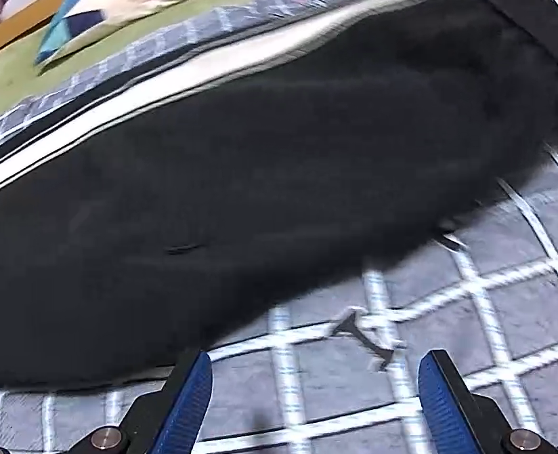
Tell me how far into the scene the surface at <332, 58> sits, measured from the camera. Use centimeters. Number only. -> 28.5
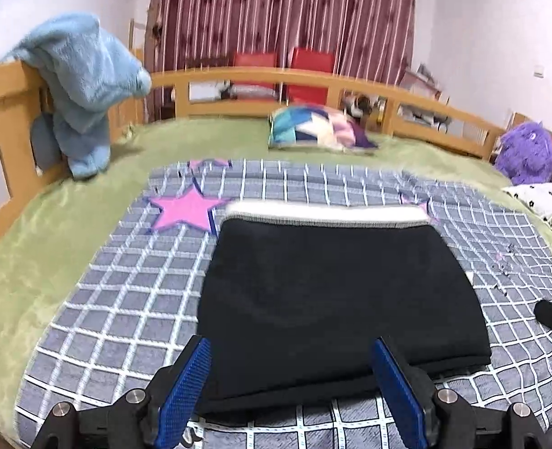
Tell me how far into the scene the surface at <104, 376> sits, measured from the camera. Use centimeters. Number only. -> 20.2
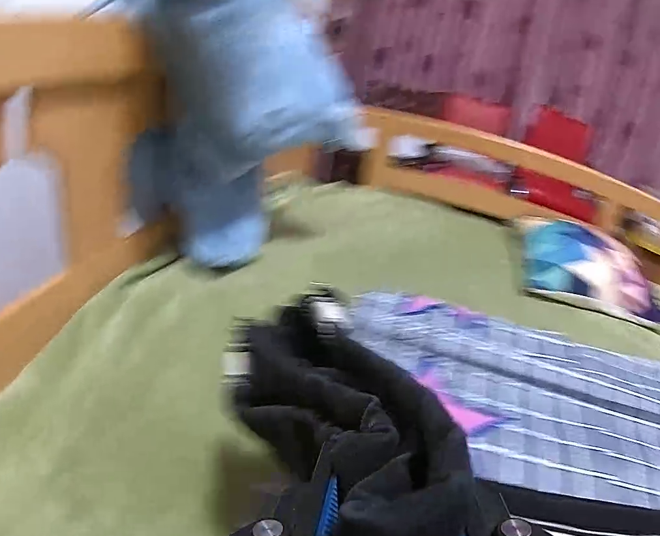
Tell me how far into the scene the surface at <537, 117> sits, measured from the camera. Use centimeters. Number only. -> 187.8
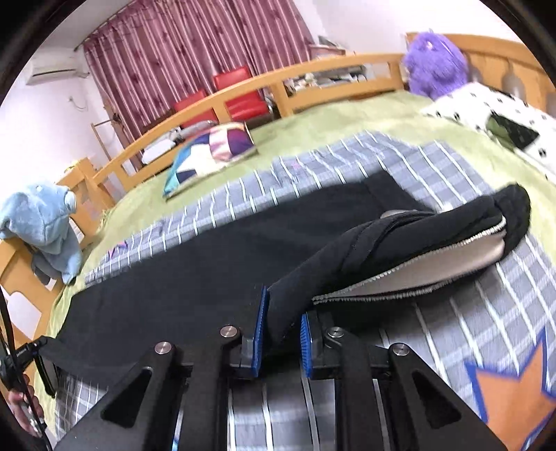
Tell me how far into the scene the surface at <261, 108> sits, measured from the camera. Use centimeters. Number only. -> 152.0
